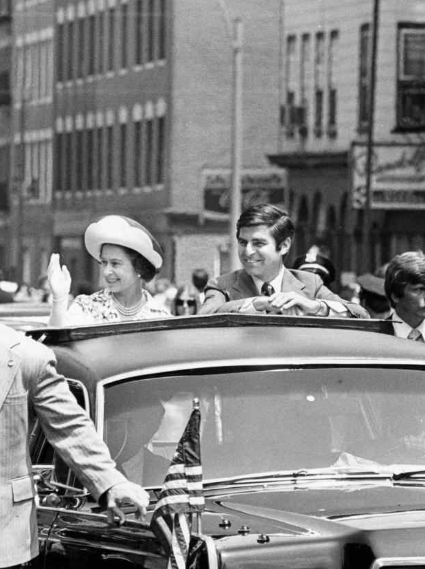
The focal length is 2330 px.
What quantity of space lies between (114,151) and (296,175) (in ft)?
46.4

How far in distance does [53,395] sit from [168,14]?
207 ft

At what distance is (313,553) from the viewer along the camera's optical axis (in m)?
6.23

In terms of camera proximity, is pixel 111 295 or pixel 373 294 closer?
pixel 111 295

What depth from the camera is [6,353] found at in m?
6.99

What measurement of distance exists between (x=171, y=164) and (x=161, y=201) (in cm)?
121

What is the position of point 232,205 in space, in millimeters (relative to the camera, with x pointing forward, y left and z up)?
(48788, -425, 1656)

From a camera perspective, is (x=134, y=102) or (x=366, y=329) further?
(x=134, y=102)

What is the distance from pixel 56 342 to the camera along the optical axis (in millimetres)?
8212

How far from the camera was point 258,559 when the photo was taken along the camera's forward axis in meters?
6.20

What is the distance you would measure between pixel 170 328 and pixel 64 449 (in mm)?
1351

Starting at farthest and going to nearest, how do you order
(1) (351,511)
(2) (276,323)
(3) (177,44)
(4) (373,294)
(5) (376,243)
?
(3) (177,44) → (5) (376,243) → (4) (373,294) → (2) (276,323) → (1) (351,511)

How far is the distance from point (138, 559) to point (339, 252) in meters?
49.7

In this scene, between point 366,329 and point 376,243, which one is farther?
point 376,243

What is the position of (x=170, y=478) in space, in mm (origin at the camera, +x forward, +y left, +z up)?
(6301, 114, -523)

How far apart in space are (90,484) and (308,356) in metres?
1.04

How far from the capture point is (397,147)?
48.7 metres

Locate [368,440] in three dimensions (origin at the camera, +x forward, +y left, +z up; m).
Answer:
(7.36, -0.49, -0.49)

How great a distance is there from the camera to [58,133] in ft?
253

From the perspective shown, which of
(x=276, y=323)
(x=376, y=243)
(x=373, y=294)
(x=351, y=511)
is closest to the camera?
(x=351, y=511)

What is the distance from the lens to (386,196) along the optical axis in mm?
48800

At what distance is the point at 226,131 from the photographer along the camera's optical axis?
70358mm

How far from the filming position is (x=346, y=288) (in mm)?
40749
